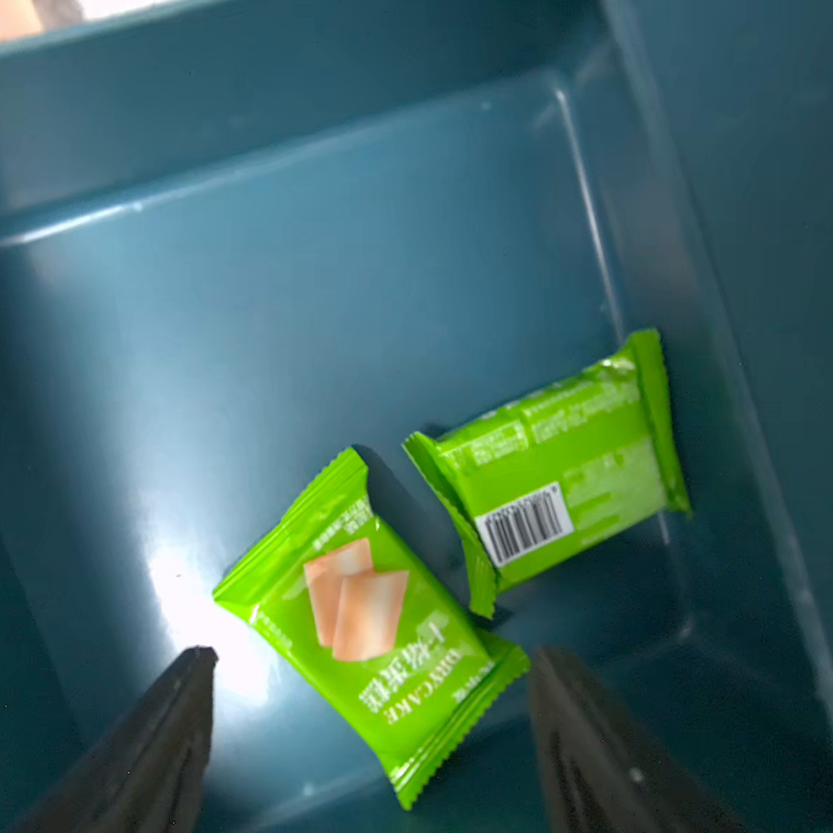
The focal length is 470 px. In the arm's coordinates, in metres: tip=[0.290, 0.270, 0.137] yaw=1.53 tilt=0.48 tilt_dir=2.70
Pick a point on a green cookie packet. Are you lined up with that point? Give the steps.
Green cookie packet: pixel (333, 588)
Going straight down, the gripper lands at: (338, 600)
Error right in the image ≈ -0.001 m
Error up in the image ≈ 0.003 m
Image right, in the arm's axes = (cos(yaw), sin(yaw)) = (cos(1.53), sin(1.53)) = (0.041, 0.999)
Image up, in the arm's axes = (-sin(yaw), cos(yaw)) = (-0.999, 0.041)
Move = error right · image right + error up · image up = -0.001 · (0.041, 0.999) + 0.003 · (-0.999, 0.041) = (-0.003, -0.001) m
New position = tip + move = (0.290, 0.270) + (-0.003, -0.001) = (0.287, 0.269) m
Distance to move = √((-0.003)² + (-0.001)²) = 0.003 m
Lined up (within 0.02 m)? 0.003 < 0.02, so yes
